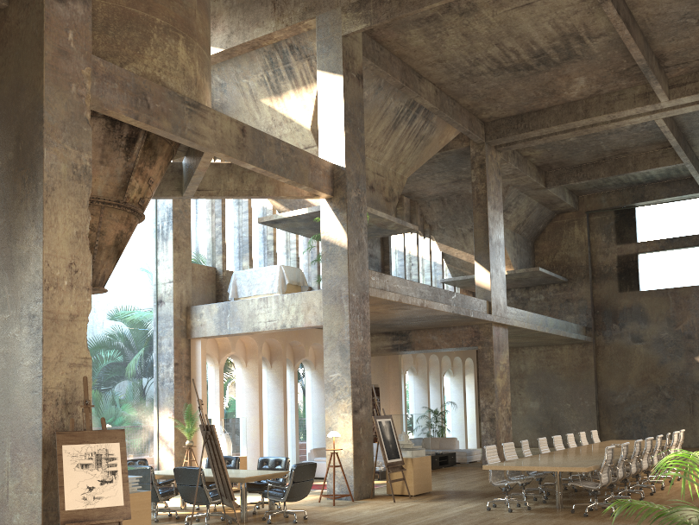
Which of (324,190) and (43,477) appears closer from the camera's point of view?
(43,477)

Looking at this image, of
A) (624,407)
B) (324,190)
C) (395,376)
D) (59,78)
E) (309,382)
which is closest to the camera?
(59,78)

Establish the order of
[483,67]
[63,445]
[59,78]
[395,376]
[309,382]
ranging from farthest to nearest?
[309,382], [395,376], [483,67], [59,78], [63,445]

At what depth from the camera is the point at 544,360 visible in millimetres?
28619

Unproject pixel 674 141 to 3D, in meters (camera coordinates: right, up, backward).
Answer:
(9.00, 3.32, -21.52)

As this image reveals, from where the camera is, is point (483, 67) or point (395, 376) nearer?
point (483, 67)

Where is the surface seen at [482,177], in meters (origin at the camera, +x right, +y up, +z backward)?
(3.64, 2.29, -21.08)

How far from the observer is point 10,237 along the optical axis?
27.7 ft

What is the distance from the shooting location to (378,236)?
66.0 ft

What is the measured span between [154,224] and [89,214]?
4589cm

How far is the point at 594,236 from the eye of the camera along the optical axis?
2868 centimetres

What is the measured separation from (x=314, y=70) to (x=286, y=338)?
6.64 m

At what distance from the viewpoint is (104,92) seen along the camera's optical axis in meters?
10.3

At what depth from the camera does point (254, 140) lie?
12.8 meters

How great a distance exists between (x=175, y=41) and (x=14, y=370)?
575cm

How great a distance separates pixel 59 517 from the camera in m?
7.24

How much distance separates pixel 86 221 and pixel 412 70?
10.9 m

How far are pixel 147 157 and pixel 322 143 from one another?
159 inches

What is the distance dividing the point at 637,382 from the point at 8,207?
23.7 m

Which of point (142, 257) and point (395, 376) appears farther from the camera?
point (142, 257)

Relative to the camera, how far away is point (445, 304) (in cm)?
1763

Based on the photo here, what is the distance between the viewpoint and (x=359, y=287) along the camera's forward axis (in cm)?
1448

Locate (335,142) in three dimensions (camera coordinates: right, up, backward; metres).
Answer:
(-0.27, 2.25, -14.82)
